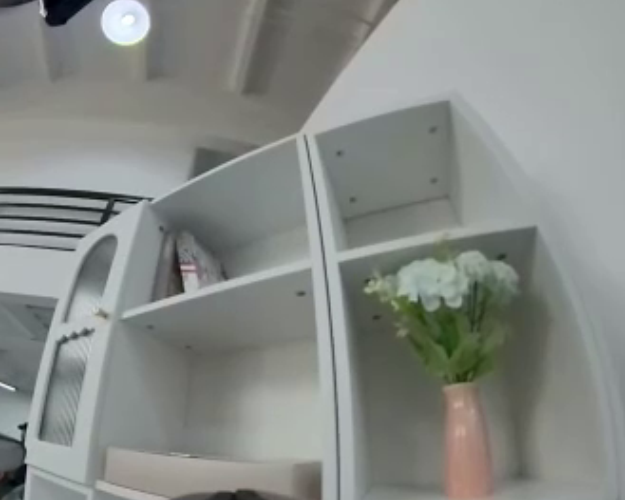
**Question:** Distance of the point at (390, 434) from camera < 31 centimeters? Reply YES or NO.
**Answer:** NO

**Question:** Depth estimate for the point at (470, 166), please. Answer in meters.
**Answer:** I'd estimate 0.524 meters.

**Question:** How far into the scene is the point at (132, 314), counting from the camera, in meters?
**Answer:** I'd say 0.453 meters.

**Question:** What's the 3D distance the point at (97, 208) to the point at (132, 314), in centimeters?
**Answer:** It comes to 271.7 centimeters.

